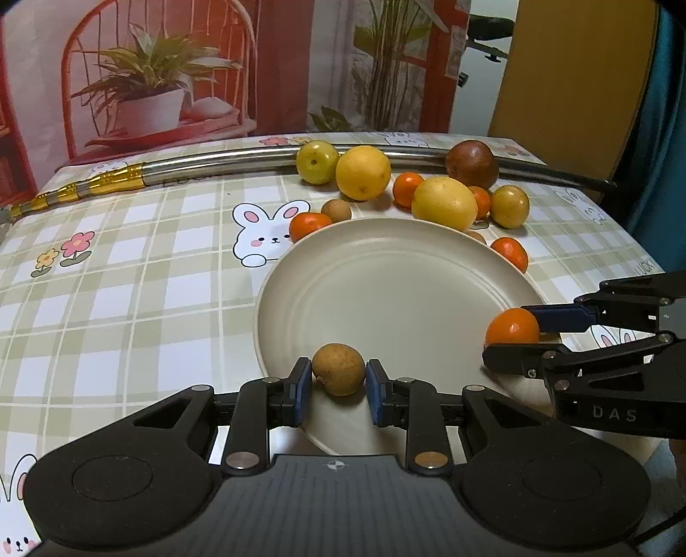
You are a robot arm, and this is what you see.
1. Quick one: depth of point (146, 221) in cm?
27.0cm.
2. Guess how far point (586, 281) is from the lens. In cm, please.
26.2cm.
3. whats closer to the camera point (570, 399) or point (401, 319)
Point (570, 399).
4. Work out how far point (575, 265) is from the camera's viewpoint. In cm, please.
27.8cm.
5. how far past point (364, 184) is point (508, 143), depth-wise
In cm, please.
26.8cm.
